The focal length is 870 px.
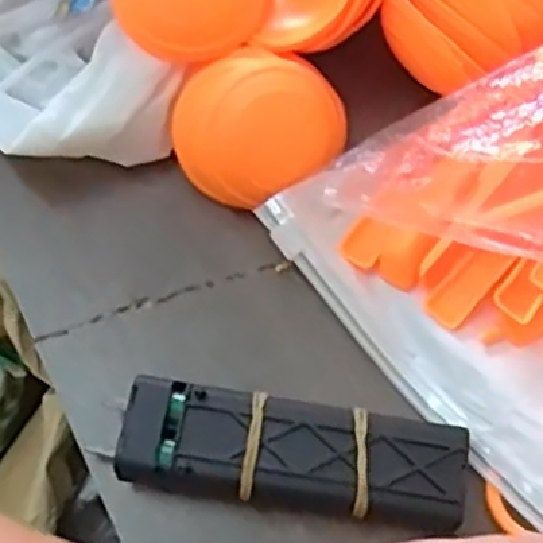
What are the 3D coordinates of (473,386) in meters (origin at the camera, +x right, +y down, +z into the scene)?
(0.068, 0.039, 0.292)

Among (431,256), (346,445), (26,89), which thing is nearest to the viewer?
(346,445)

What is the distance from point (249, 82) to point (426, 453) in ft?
0.458

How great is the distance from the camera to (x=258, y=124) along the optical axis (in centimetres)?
30.6

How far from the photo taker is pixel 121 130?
0.323 m

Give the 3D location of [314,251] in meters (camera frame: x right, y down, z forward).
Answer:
(0.015, -0.007, 0.309)

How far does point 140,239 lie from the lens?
0.324 metres

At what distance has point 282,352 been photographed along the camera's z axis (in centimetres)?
30.9

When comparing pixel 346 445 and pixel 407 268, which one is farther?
pixel 407 268

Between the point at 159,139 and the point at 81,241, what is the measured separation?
0.048 metres

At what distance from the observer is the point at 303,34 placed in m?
0.313

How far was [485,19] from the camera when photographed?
1.010 ft

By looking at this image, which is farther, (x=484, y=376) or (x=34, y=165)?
(x=34, y=165)

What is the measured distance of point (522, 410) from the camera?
28.4cm

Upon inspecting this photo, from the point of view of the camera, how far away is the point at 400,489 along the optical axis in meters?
0.267

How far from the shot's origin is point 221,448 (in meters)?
0.270

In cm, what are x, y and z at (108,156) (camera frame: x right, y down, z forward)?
(-6.1, -4.3, 33.0)

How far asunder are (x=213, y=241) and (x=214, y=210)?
0.013 meters

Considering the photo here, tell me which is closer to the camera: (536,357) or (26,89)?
(536,357)

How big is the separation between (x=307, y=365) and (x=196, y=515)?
0.063 meters

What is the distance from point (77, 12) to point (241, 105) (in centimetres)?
8.7

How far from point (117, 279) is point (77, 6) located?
0.111 metres

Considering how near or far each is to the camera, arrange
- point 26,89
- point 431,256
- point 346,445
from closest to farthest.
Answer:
point 346,445
point 431,256
point 26,89
